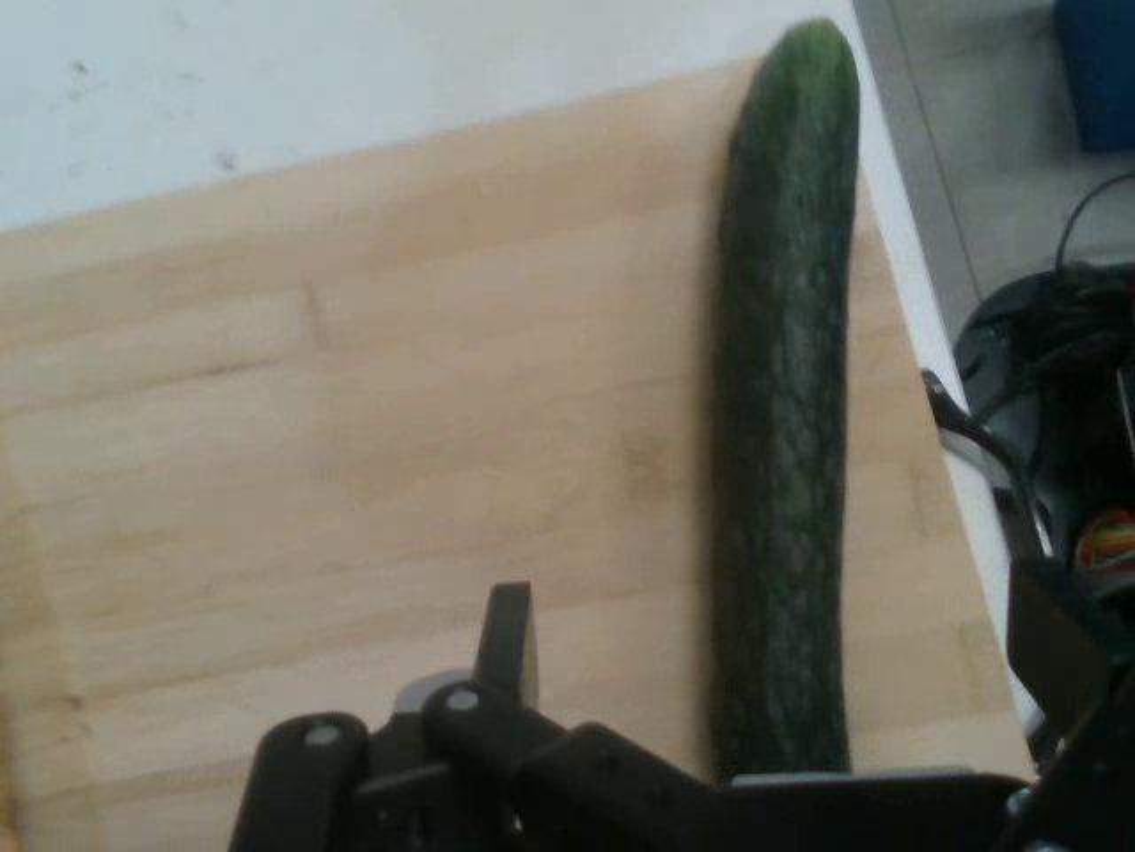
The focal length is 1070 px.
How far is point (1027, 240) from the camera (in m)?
0.900
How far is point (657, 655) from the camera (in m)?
0.298
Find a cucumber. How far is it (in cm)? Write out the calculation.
Pixel: (777, 409)
Opposite edges: (711, 399), (844, 401)
Size in the image = √((844 − 711)² + (401 − 399)²) = 133 px
Physical size ≈ 3.5 cm
Depth = focal length × physical size / size in the image = 1070 × 3.5 / 133 = 28.2 cm
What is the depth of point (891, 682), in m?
0.290
